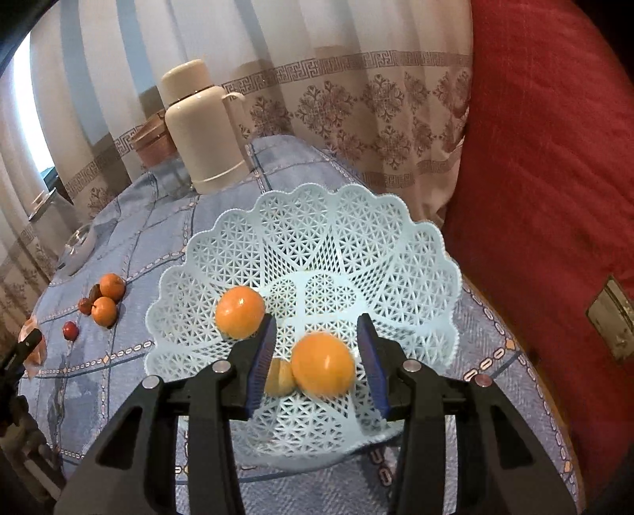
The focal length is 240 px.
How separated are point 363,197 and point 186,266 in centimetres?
16.5

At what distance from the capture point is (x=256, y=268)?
0.225 meters

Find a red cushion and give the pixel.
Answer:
(554, 198)

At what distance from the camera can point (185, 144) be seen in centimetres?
34.4

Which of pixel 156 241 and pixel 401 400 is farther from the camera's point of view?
pixel 156 241

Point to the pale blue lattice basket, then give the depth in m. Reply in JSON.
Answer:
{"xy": [356, 246], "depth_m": 0.208}

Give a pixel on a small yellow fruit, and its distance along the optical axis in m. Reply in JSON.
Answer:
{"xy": [279, 376], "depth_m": 0.137}

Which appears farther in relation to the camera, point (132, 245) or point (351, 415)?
point (132, 245)

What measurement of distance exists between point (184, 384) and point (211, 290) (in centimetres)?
14.1

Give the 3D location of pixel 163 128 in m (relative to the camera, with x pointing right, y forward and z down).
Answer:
(-0.275, 0.334, -0.237)

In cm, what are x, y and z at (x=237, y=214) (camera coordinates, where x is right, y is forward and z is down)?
(-7.3, 22.1, -4.2)

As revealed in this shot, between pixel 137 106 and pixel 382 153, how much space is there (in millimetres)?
729

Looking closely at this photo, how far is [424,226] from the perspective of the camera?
15.4 cm

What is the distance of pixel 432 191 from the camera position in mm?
849

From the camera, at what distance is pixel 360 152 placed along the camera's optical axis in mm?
717

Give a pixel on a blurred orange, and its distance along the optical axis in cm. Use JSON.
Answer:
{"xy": [323, 364], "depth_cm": 12.3}

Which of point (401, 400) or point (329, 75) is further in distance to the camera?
point (329, 75)

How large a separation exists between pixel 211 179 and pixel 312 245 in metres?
0.276

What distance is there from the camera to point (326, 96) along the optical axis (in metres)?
0.503

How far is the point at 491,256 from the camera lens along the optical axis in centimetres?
78.5

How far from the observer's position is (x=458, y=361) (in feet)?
0.453
